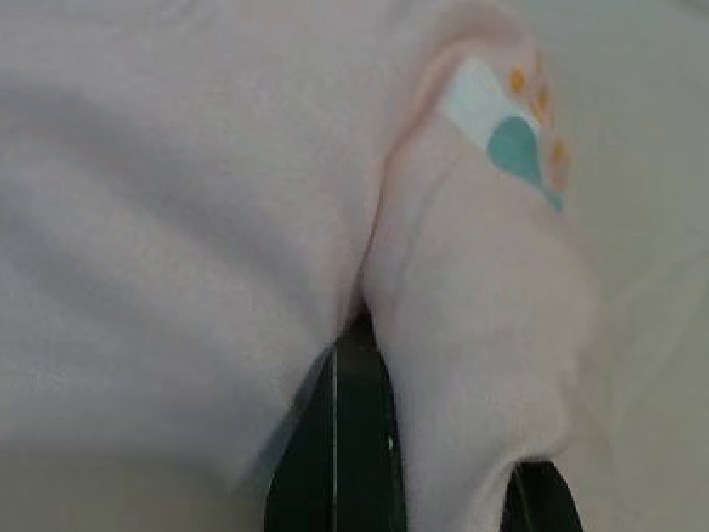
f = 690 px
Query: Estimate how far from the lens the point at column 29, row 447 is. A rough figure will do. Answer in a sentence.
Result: The range from the camera to the point at column 29, row 447 is 80 millimeters.
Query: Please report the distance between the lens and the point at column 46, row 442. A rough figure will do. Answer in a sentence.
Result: The distance between the lens and the point at column 46, row 442 is 80 millimeters.
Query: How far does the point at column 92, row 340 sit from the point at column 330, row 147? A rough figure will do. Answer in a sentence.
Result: Taking depth into account, the point at column 330, row 147 and the point at column 92, row 340 are 42 millimeters apart.
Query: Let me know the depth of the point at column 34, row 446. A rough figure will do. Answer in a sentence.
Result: The point at column 34, row 446 appears at a camera distance of 80 millimeters.
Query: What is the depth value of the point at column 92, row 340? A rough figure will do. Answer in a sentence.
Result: The picture puts the point at column 92, row 340 at a depth of 83 millimeters.
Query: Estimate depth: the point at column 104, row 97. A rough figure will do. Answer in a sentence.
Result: The depth of the point at column 104, row 97 is 90 millimeters.
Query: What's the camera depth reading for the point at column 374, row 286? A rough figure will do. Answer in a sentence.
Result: The point at column 374, row 286 lies at roughly 94 millimeters from the camera.
